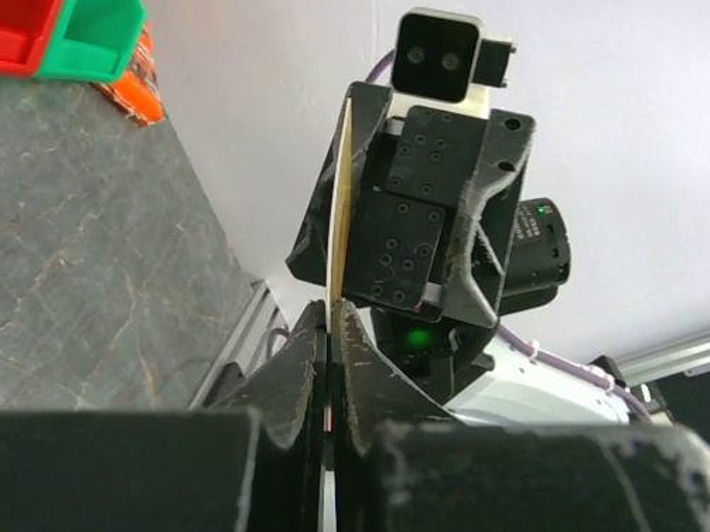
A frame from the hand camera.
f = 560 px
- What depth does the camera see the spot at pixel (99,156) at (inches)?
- 18.0 inches
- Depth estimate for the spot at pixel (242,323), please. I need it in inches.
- 24.6 inches
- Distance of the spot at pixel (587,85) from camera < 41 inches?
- yes
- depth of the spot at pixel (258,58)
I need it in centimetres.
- 64.7 centimetres
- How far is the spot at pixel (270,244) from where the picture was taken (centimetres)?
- 72.1 centimetres
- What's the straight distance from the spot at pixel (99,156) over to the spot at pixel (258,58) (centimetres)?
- 26.4 centimetres
